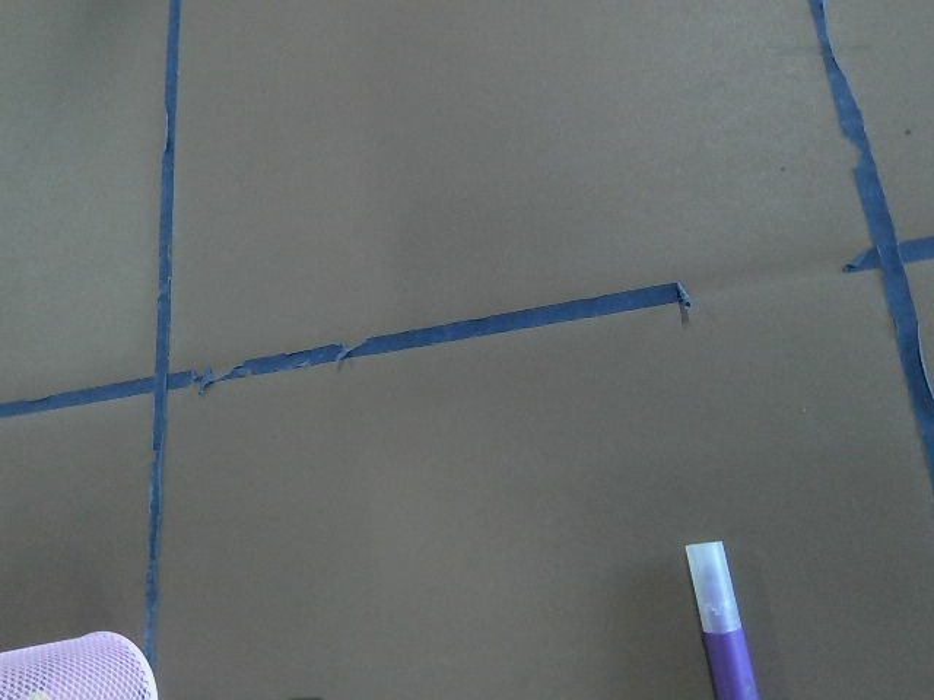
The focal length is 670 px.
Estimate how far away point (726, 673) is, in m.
0.27
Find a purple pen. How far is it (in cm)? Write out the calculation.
Location: (724, 638)
Edges: (702, 627), (739, 618)
Size in pixels = sqrt((739 - 702)^2 + (627 - 618)^2) = 38 px
Real size: about 1.5 cm
Distance = focal length * real size / size in pixels = 670 * 1.5 / 38 = 26.4 cm
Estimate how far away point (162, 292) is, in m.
0.43
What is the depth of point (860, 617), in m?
0.27
